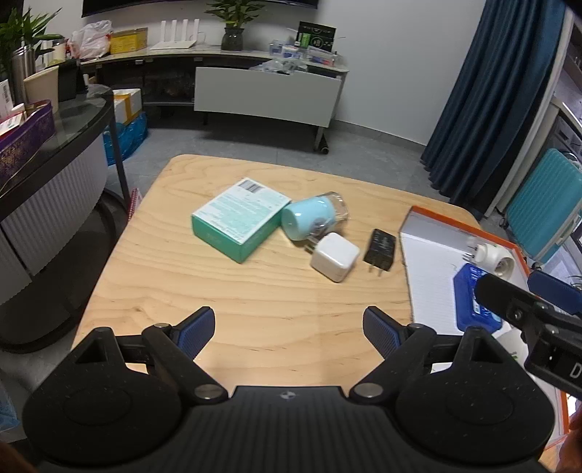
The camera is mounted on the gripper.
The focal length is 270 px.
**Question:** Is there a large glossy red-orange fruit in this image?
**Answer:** Nope.

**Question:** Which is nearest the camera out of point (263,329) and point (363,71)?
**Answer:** Point (263,329).

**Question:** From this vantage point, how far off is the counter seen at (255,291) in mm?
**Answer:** 267 millimetres.

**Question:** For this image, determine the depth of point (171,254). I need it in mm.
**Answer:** 276 millimetres.

